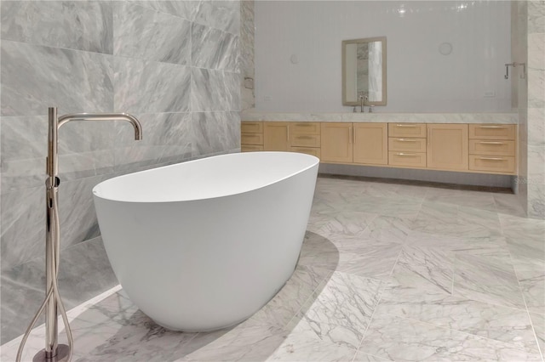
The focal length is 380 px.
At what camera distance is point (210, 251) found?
142cm

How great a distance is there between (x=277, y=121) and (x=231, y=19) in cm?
221

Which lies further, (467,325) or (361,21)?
(361,21)

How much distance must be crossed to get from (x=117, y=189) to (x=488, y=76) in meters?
4.41

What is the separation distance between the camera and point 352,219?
3.27 metres

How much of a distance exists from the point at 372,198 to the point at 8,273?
3.29 meters

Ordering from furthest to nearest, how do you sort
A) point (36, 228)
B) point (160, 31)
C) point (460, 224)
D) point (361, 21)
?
point (361, 21) > point (460, 224) > point (160, 31) > point (36, 228)

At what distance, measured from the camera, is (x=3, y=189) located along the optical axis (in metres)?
1.55

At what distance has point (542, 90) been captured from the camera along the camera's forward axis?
3.03m

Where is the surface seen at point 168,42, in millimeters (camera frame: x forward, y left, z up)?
(2363, 646, 862)

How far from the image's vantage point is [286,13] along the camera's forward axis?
5.63m

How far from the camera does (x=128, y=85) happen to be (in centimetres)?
210

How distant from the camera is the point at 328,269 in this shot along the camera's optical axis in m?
2.24

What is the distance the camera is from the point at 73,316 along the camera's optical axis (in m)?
1.74

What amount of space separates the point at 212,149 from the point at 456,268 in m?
1.79

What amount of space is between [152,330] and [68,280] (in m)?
0.51

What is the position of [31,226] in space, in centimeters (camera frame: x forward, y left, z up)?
(165, 104, -20)

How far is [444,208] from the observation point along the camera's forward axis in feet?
11.7

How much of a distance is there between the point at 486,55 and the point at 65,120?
4.67 m

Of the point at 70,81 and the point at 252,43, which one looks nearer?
the point at 70,81

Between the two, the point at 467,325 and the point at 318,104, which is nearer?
the point at 467,325

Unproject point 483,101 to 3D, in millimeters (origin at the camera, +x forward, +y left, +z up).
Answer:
(4523, -2498, 944)

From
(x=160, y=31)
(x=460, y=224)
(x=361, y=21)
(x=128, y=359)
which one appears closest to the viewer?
(x=128, y=359)
